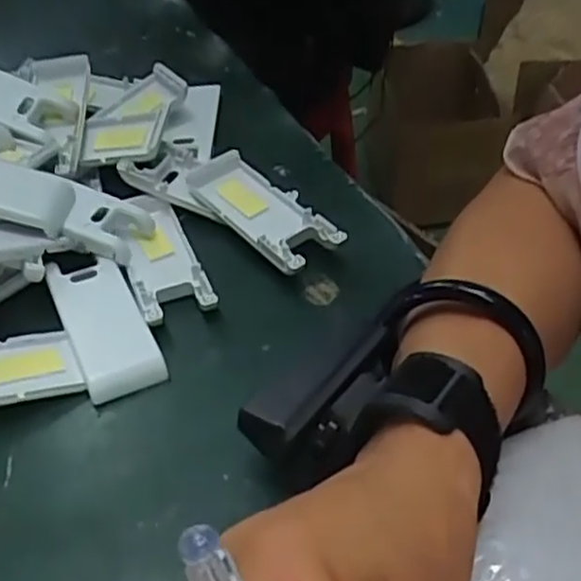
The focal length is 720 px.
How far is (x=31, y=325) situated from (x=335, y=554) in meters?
0.229

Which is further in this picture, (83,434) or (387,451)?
(83,434)

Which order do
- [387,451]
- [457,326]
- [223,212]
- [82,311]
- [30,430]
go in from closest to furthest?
[387,451] < [457,326] < [30,430] < [82,311] < [223,212]

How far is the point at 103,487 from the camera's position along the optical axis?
0.315m

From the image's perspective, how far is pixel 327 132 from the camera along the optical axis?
46.60 inches

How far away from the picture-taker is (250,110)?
50.6 cm

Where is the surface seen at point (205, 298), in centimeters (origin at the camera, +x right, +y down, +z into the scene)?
(-4.4, 0.4, 37.4)

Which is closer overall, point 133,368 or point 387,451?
point 387,451

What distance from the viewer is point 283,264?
38.1cm

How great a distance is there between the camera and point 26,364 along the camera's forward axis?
1.132 feet

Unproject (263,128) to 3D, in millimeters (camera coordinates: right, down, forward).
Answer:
(-18, -110, 490)

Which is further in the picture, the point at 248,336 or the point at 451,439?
the point at 248,336

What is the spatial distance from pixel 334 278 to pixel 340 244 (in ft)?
0.062

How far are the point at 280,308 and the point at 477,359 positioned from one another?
122 mm

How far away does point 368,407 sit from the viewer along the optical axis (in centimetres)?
25.9

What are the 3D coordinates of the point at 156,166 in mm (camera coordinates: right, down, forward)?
(-83, -77, 444)

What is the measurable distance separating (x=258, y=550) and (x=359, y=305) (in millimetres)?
205

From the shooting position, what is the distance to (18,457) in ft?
1.053

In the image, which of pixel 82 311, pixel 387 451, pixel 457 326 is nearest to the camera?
pixel 387 451

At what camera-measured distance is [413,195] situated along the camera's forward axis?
1.446m

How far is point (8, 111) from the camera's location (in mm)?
438

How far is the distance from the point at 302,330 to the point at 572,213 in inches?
5.57

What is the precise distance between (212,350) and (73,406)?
0.074m
